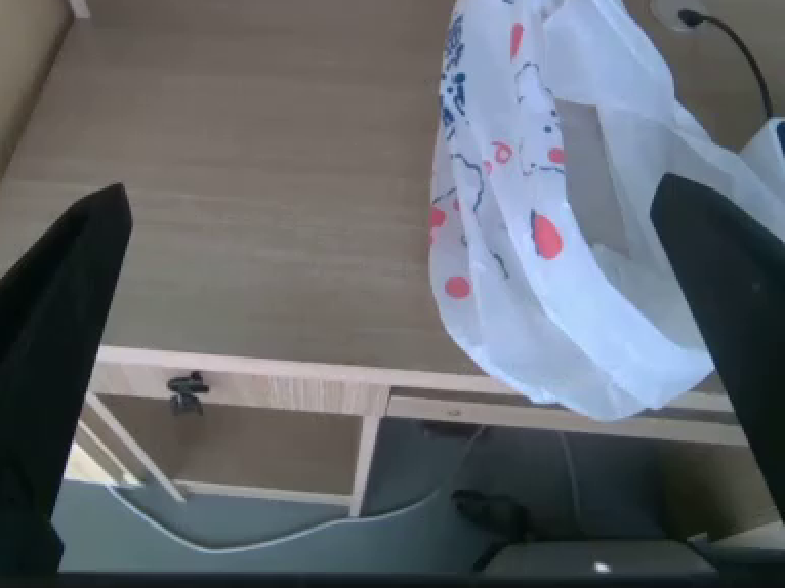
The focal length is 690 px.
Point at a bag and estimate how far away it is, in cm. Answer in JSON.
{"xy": [564, 318], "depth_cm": 38.4}
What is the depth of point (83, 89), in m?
0.571
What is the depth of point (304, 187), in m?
0.516
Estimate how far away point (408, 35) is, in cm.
61.2
